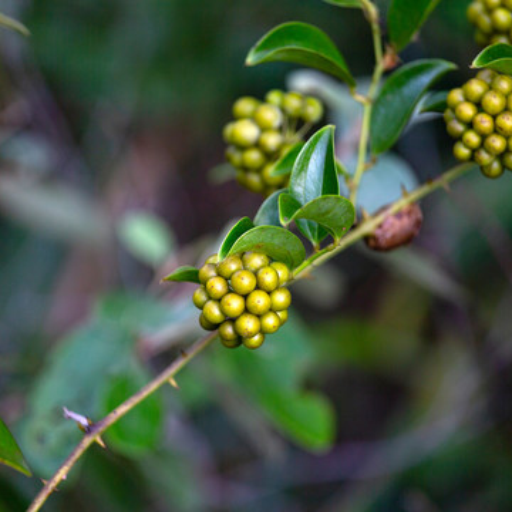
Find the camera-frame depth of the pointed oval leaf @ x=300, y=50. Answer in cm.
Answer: Close to 33.1 cm.
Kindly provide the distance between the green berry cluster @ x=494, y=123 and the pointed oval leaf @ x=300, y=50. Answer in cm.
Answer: Around 6.4 cm, point to point.
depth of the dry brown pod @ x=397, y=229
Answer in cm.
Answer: I'd estimate 34.2 cm.
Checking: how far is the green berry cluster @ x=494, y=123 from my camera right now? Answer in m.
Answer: 0.318 m, roughly.
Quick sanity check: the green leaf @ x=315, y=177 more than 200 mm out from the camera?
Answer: yep
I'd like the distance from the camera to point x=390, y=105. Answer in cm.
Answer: Approximately 35.4 cm.
